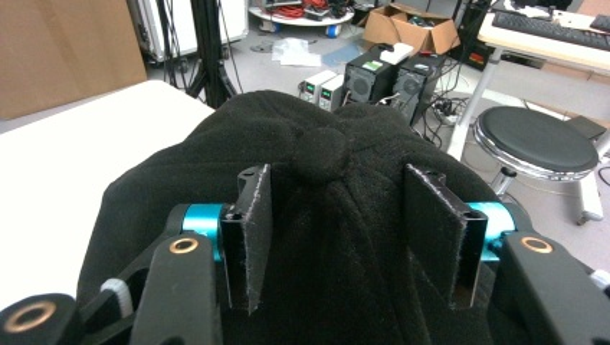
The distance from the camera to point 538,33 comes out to 109.6 centimetres.
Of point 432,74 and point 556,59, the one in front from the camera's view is point 556,59.
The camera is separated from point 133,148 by 50.1 centimetres.
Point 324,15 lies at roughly 270.5 centimetres from the camera.
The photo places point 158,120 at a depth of 56.4 centimetres.
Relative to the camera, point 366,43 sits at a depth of 270.8 centimetres.
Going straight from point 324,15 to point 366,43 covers 44.0 centimetres.
